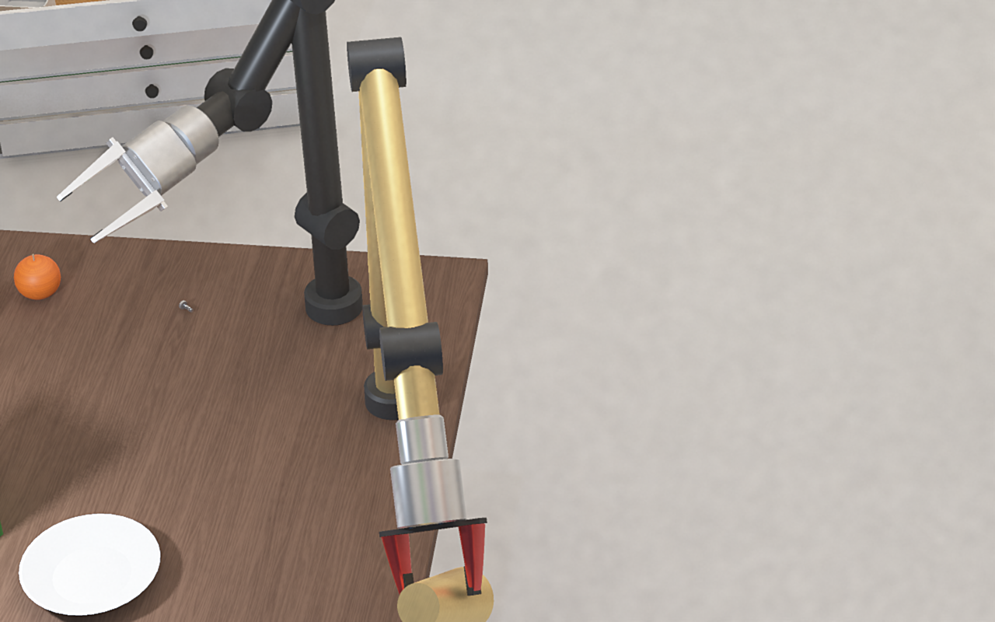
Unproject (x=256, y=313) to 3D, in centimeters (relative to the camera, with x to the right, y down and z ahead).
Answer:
(-32.6, 0.4, 282.4)

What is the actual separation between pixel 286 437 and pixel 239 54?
5.632ft

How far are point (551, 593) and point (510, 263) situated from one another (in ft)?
2.800

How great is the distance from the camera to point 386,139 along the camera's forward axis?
7.342 ft

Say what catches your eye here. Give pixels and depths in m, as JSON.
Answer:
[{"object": "plate", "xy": [89, 564], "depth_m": 2.457}]

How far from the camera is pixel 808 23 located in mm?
4606

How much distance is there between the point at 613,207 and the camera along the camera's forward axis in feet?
13.386

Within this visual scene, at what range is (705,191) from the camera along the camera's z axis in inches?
162.14

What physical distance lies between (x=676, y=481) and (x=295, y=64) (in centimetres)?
121.5

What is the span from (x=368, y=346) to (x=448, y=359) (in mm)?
191

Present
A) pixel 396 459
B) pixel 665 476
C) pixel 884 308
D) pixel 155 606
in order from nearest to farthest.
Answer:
1. pixel 155 606
2. pixel 396 459
3. pixel 665 476
4. pixel 884 308

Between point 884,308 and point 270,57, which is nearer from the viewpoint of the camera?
point 270,57

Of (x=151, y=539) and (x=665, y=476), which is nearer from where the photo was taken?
(x=151, y=539)

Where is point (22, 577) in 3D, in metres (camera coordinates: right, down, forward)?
(-0.551, 0.309, 2.415)

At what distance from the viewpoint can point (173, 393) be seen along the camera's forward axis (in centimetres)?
269.9

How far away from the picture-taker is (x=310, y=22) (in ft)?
8.259

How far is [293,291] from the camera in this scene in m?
2.862

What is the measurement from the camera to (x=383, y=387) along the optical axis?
2.637 m
